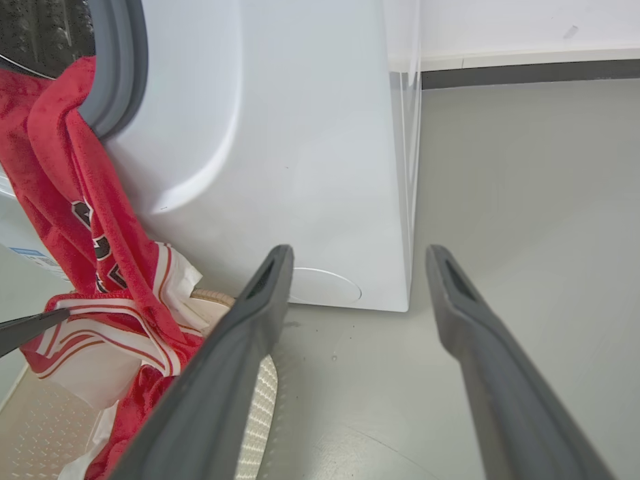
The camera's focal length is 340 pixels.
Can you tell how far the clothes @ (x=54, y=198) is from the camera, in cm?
Approximately 35.7 centimetres.

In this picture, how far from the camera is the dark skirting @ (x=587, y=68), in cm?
Its depth is about 64.8 centimetres.

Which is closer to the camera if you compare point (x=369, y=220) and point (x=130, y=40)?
Point (x=130, y=40) is closer.

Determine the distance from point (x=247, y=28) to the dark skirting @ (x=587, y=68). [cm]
Just about 81.4 centimetres.

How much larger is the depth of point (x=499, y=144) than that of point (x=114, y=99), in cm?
It's 36.2 centimetres farther away.

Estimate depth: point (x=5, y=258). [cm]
Roughly 78.6 centimetres.

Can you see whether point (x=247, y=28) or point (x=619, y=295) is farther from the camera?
It would be point (x=619, y=295).

